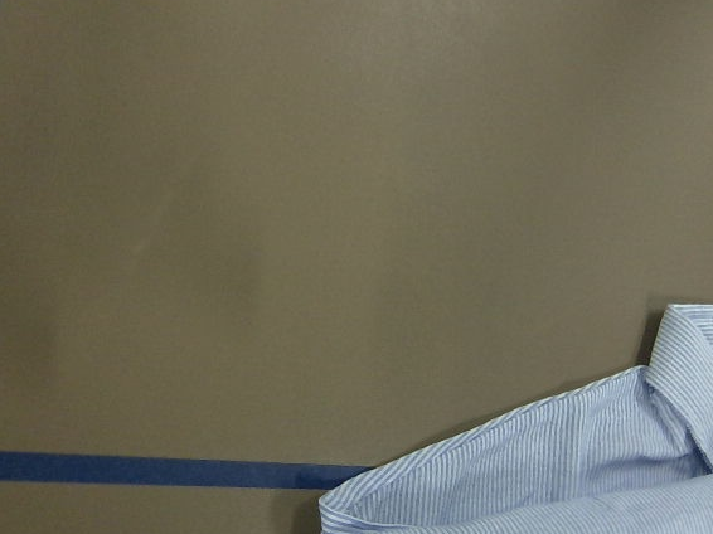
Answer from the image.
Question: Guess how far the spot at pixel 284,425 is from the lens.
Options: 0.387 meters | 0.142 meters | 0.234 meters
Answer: 0.234 meters

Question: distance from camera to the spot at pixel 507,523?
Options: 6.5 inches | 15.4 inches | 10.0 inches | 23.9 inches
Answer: 10.0 inches

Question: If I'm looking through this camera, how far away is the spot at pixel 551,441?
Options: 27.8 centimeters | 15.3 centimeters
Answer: 27.8 centimeters

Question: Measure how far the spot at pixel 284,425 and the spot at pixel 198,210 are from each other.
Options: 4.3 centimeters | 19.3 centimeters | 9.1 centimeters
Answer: 9.1 centimeters

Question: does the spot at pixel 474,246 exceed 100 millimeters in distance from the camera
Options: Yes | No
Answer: Yes

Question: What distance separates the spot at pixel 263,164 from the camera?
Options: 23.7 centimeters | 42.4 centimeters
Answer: 23.7 centimeters

